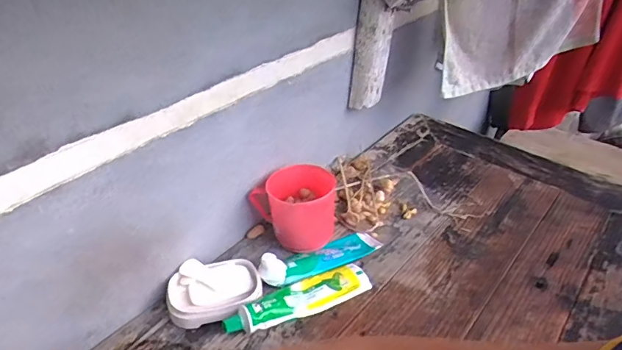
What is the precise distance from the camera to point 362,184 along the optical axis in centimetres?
78.2

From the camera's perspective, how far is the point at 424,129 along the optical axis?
0.959m

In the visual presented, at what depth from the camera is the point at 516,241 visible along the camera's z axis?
2.313 ft

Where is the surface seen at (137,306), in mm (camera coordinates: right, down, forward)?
(-218, 165, 562)

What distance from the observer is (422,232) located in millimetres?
710

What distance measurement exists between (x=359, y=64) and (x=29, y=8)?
1.579 feet

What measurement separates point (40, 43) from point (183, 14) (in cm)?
14.2

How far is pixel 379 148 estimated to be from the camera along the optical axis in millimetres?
891

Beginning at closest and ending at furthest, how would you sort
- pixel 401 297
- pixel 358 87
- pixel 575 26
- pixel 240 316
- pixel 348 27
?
pixel 240 316 → pixel 401 297 → pixel 348 27 → pixel 358 87 → pixel 575 26

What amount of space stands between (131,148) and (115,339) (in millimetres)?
244

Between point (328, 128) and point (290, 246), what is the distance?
0.723 feet

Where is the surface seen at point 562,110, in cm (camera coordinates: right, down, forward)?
(62.7, -16.1, 112.2)

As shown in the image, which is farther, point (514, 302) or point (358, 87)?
point (358, 87)

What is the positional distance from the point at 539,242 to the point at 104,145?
2.089 ft

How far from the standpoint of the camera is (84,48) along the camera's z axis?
0.394 meters

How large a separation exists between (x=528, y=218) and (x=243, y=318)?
51.6cm

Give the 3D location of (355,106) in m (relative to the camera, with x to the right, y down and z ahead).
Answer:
(0.077, -0.118, 0.779)

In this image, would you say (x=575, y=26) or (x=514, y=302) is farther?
(x=575, y=26)

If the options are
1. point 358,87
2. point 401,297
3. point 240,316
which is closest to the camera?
point 240,316

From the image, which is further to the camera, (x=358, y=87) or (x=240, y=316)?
(x=358, y=87)

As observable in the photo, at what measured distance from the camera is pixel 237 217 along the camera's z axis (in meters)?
0.663

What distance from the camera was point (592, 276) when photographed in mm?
660

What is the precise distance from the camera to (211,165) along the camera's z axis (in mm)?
574
